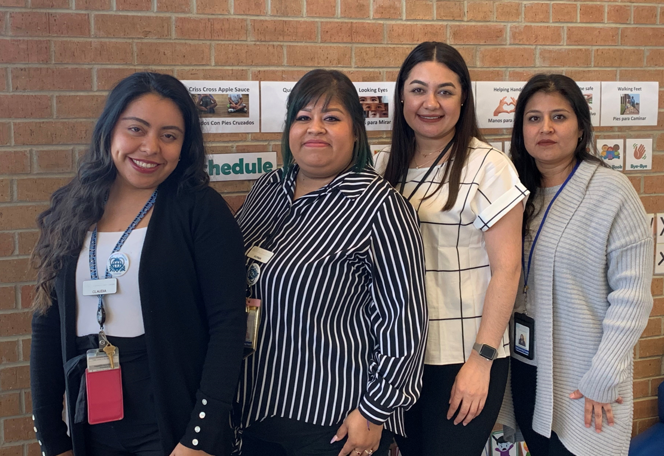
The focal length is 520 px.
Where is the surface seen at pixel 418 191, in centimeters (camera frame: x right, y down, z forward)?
(29, -12, 173)

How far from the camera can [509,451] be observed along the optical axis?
270 cm

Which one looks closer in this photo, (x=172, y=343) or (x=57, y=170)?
(x=172, y=343)

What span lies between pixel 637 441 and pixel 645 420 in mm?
368

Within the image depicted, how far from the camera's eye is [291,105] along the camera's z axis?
1.57m

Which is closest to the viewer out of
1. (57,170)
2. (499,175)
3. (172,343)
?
(172,343)

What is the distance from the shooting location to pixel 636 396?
2855 millimetres

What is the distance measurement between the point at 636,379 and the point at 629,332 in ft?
4.93

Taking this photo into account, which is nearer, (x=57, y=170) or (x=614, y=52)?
(x=57, y=170)

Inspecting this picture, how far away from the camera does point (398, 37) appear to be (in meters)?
2.38

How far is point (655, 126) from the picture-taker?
8.99 ft

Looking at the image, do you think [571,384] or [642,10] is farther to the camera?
[642,10]

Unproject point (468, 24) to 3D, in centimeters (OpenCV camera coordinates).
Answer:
(65, -97, 246)

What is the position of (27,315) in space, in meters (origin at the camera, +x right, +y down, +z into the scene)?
(-1.24, 0.35, 2.09)

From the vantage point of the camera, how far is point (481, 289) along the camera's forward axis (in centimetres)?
167

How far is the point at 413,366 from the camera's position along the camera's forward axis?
148 centimetres

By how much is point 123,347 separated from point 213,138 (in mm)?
1103

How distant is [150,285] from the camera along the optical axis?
1338 millimetres

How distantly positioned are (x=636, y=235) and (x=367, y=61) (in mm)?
1327

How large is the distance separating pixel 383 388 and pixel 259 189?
2.55ft

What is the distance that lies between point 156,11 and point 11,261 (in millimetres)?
1161

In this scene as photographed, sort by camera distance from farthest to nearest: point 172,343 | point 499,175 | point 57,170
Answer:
point 57,170, point 499,175, point 172,343

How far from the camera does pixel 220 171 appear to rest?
7.34 feet
